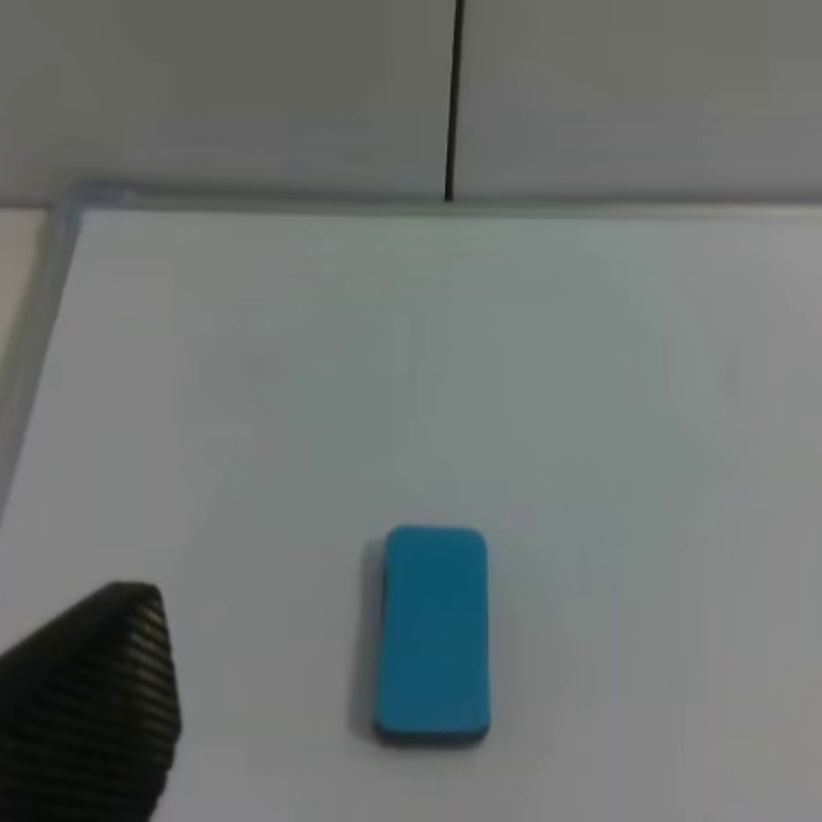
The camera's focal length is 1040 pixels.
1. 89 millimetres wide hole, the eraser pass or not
yes
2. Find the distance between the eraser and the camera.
approx. 429 millimetres
